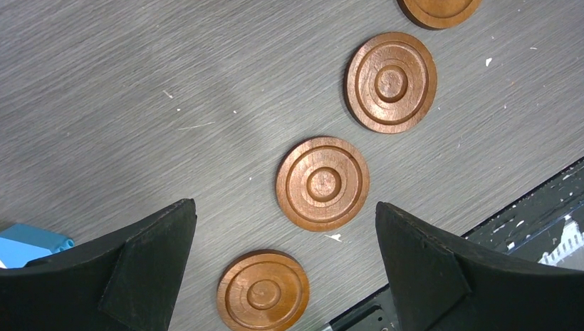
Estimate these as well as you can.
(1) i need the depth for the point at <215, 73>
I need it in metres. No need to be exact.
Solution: 0.31 m, roughly.
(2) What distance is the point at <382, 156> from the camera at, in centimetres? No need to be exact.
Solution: Approximately 37 cm.
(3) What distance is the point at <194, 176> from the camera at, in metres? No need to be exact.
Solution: Roughly 0.32 m.
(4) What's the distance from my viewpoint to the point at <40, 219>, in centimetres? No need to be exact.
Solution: I'd estimate 30 cm.
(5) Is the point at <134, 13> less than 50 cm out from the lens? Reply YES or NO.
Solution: YES
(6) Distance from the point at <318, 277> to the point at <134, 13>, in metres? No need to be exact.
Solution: approx 0.35 m
